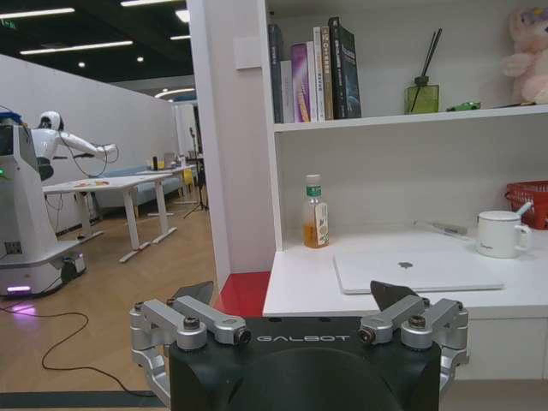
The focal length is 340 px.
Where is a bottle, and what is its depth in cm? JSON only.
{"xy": [314, 209], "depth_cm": 91.9}
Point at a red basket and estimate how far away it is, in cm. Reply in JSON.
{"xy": [533, 192], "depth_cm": 93.7}
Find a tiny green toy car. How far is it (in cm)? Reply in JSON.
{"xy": [467, 106], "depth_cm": 85.1}
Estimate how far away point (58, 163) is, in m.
3.90
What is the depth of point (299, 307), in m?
0.63
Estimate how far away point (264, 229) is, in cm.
119.0
